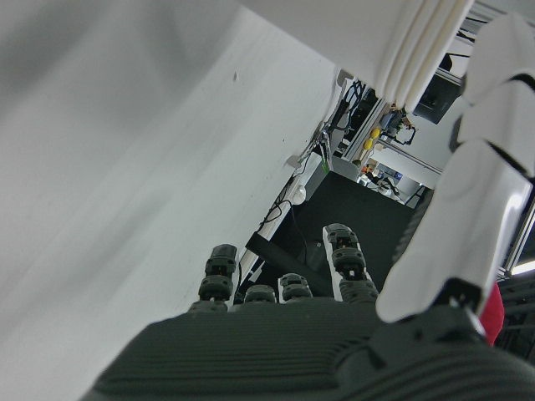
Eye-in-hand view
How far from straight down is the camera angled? ~77 degrees.
